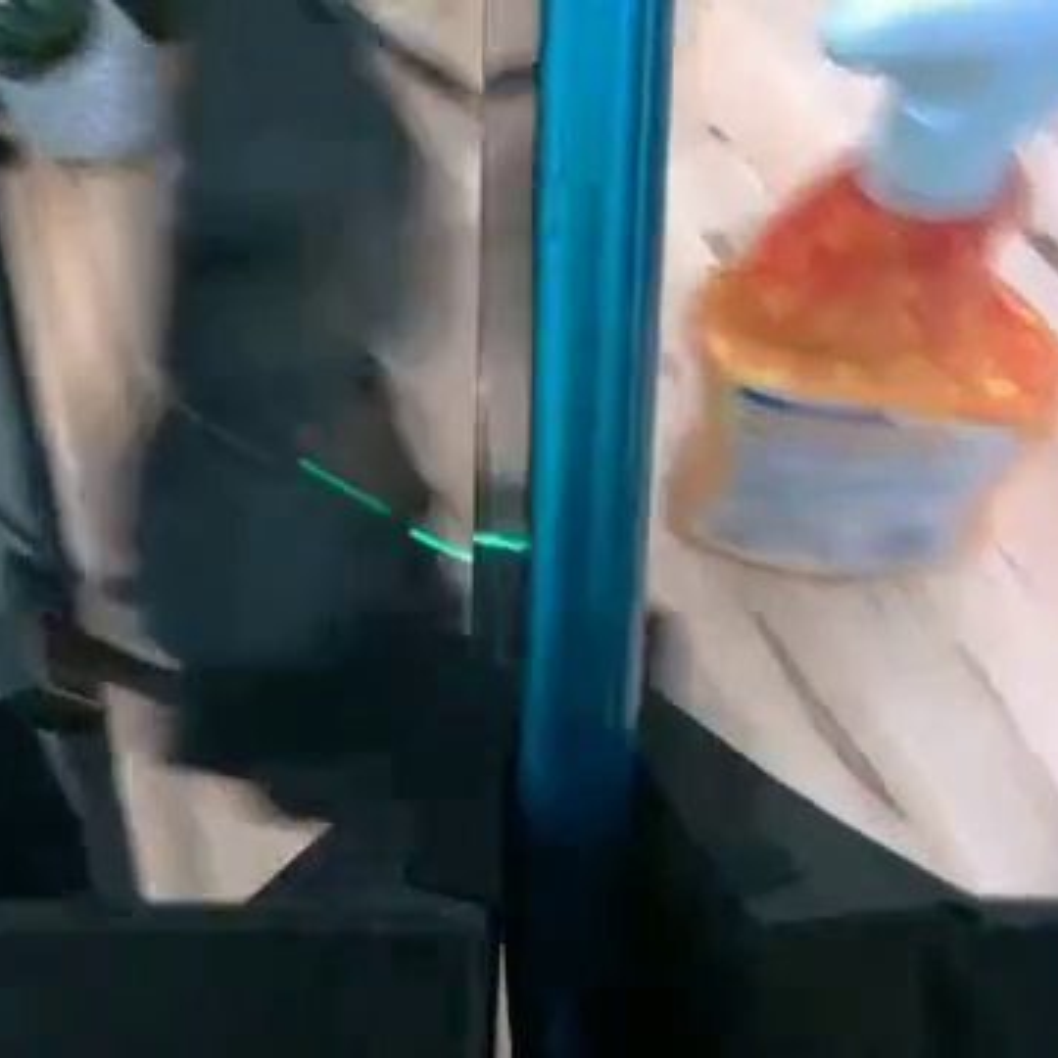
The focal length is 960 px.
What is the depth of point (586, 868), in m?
0.078
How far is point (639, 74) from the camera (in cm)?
6.6
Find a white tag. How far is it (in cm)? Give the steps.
Position in the image: (853, 489)
Edges: (728, 472), (978, 510)
Size in pixels = sqrt((978 - 728)^2 + (510 - 472)^2) = 253 px
Actual size ≈ 9.3 cm
Depth = focal length * actual size / size in pixels = 960 * 9.3 / 253 = 35.3 cm
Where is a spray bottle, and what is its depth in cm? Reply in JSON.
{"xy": [886, 368], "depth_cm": 27.6}
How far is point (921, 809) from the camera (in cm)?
36.3
